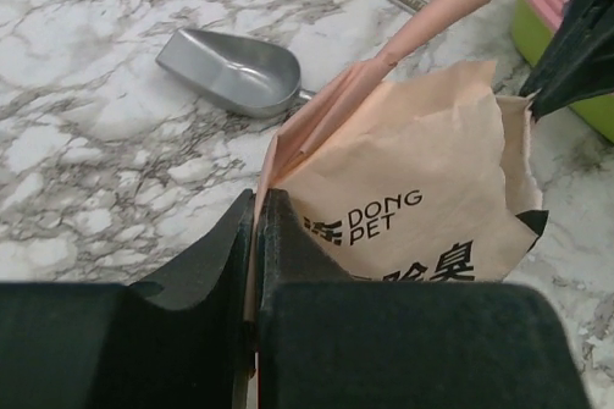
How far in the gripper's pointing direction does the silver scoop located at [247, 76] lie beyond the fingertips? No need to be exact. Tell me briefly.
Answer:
11 inches along the approach axis.
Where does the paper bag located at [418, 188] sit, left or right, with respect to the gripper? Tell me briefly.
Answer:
right
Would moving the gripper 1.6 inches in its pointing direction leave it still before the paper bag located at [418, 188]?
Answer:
nope
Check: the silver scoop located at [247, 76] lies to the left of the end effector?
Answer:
yep
